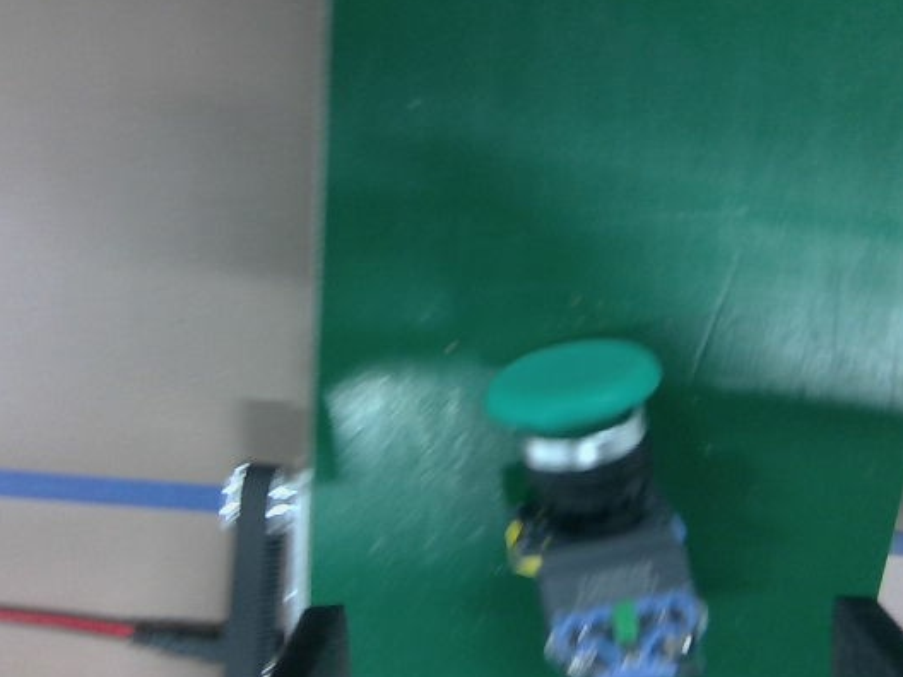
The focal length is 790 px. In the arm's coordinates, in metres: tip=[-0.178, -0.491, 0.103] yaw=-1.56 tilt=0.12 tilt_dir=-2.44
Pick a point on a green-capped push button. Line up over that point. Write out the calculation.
Green-capped push button: at (568, 390)
Going straight down, the gripper lands at: (571, 577)
Gap right in the picture: about 0.001 m
Gap up in the picture: about 0.040 m
Picture right, in the arm's axes = (cos(yaw), sin(yaw)) = (cos(-1.56), sin(-1.56)) = (0.011, -1.000)
Picture up, in the arm's axes = (-sin(yaw), cos(yaw)) = (1.000, 0.011)
Move = gap right * picture right + gap up * picture up = 0.001 * (0.011, -1.000) + 0.040 * (1.000, 0.011) = (0.040, -0.001) m
Target = tip + move = (-0.178, -0.491) + (0.040, -0.001) = (-0.138, -0.492) m
Distance to move = sqrt(0.040^2 + (-0.001)^2) = 0.040 m
Already lined up (within 0.02 m)? 0.040 >= 0.02, so no
